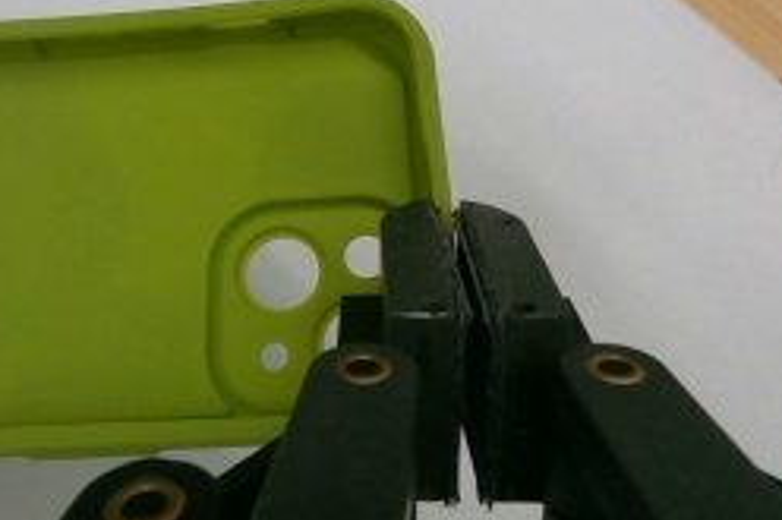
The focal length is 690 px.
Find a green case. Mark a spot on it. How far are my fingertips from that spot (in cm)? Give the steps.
Where the fingertips would meet: pixel (440, 256), depth ~ 11.2 cm
Green case: pixel (14, 190), depth ~ 10.2 cm
Forward = object depth - fingertip depth = 10.2 - 11.2 = -1.0 cm
Right of the fingertips ~ -6.5 cm
Down from the fingertips ~ -1.0 cm
Distance = sqrt(forward**2 + right**2 + down**2) = sqrt((-1.0)**2 + (-6.5)**2 + (-1.0)**2) = 6.7 cm
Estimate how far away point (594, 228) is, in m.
0.235
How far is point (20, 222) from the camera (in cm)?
10.1
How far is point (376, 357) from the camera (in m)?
0.071
